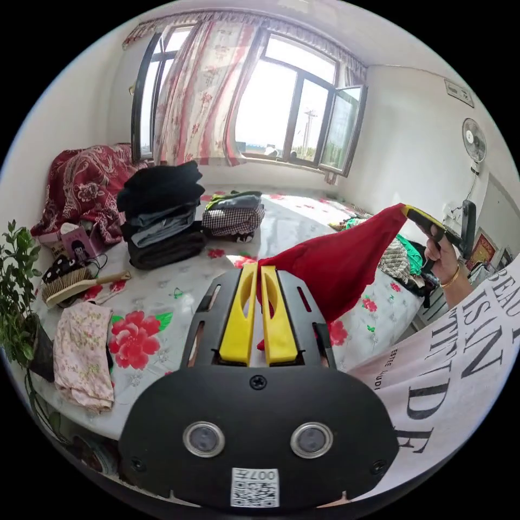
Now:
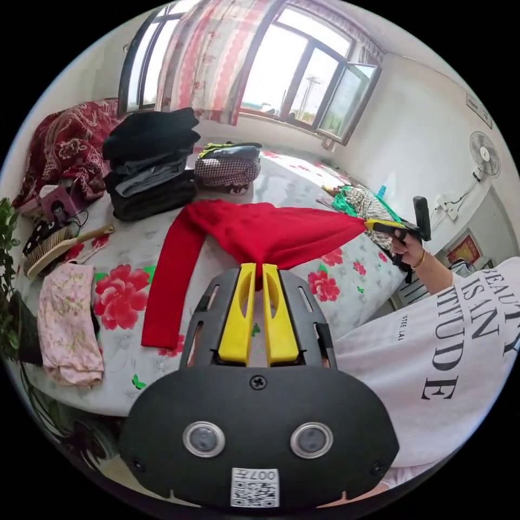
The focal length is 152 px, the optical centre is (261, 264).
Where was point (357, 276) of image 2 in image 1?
[367, 314]
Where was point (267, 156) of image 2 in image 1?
[273, 199]
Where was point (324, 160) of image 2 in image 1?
[329, 194]
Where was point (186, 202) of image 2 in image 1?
[195, 252]
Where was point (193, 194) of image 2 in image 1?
[201, 244]
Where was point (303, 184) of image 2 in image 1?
[309, 224]
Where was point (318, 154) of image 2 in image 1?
[322, 189]
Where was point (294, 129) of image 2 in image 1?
[297, 168]
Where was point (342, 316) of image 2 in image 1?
[350, 360]
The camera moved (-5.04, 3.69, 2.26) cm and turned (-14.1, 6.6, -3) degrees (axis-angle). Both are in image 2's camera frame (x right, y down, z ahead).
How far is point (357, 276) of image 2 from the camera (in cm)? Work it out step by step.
Match in image 1: (367, 314)
Lens distortion: too large to triangulate
Depth ≈ 59.1 cm
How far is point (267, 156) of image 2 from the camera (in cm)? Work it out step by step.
Match in image 1: (273, 199)
Lens distortion: too large to triangulate
Depth ≈ 135.3 cm
